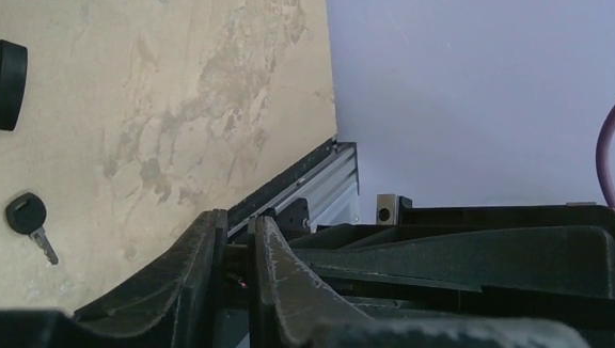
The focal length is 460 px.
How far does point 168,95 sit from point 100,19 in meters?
0.10

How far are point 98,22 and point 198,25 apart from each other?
0.403ft

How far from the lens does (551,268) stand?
0.15 m

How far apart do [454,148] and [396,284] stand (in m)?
0.62

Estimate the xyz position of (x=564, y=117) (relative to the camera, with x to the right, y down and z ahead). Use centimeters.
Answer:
(34.5, -7.7, 64.9)

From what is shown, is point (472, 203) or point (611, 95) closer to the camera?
point (611, 95)

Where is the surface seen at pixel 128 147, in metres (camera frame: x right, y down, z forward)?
(-0.158, -0.023, 0.390)

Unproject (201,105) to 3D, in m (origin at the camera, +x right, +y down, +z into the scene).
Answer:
(-0.112, -0.072, 0.470)

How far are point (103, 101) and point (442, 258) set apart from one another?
30.6cm

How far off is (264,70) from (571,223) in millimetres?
453

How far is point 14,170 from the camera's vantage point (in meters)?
0.30

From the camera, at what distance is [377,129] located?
0.79 m

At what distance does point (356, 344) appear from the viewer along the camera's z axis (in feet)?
0.11

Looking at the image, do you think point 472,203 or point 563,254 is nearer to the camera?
point 563,254

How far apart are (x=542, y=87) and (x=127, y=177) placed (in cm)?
55.5

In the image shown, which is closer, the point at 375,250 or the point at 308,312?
the point at 308,312

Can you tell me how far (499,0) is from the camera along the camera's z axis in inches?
24.94

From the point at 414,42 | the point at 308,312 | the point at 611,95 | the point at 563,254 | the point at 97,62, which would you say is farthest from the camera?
the point at 414,42

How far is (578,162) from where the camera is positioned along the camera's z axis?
0.66m

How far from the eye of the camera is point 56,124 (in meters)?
0.33

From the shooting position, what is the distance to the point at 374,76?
2.479 ft

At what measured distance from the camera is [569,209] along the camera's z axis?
16.9 cm

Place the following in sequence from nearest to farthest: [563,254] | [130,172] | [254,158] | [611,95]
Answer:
[563,254]
[130,172]
[254,158]
[611,95]
